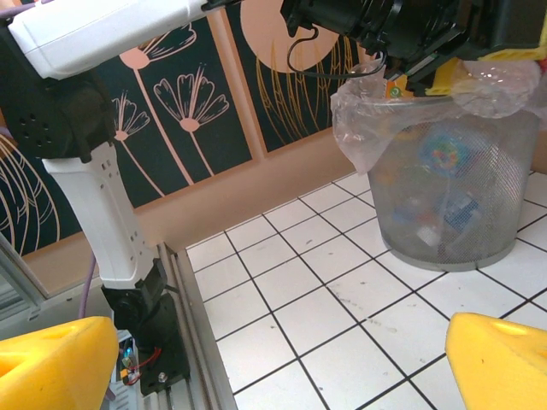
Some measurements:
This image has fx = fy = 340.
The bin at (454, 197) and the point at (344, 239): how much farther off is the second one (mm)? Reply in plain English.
The offset in depth of the point at (344, 239) relative to the bin at (454, 197) is 207 mm.
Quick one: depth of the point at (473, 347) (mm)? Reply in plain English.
In this image, the depth of the point at (473, 347) is roughly 81 mm.
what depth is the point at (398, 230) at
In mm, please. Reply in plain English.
From where the picture was taken, the point at (398, 230) is about 535 mm away.
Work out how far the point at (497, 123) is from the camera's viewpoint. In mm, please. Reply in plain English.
The distance between the lens and the point at (497, 123) is 381 mm.
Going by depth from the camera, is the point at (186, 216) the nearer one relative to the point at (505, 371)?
No
